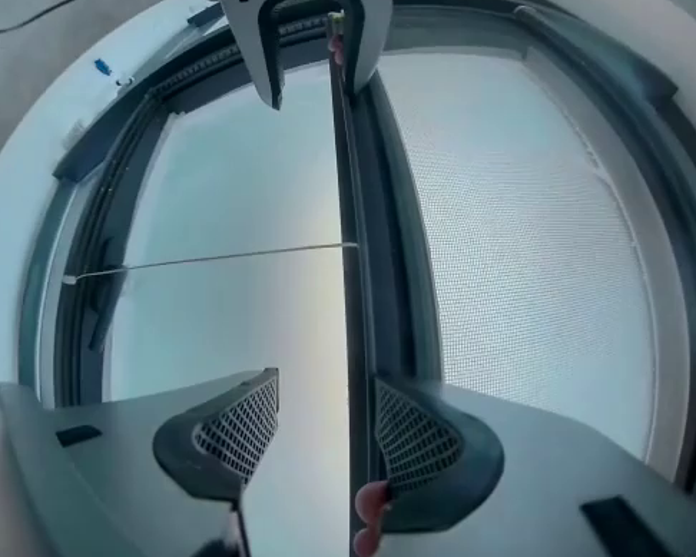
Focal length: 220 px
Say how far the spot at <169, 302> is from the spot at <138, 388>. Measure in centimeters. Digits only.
13.8

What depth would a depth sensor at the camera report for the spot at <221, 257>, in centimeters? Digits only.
22.4

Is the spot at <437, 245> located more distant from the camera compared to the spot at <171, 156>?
No

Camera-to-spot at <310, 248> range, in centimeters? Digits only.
21.6

